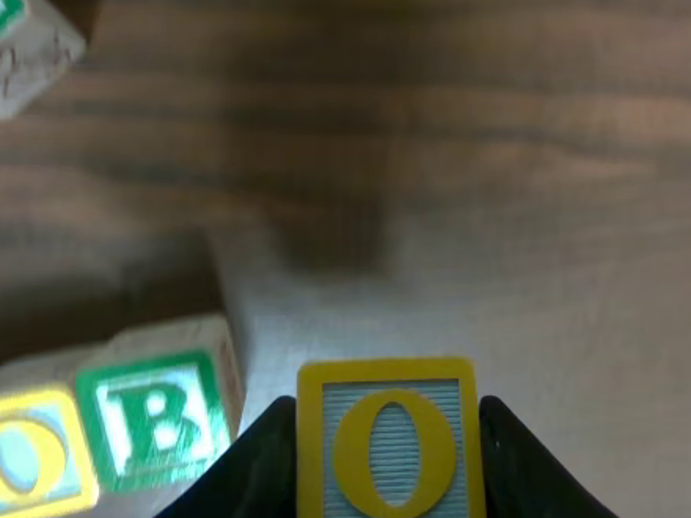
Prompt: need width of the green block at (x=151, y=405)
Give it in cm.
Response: I'd estimate 3.0 centimeters.

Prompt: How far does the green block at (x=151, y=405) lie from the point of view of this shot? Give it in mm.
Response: About 115 millimeters.

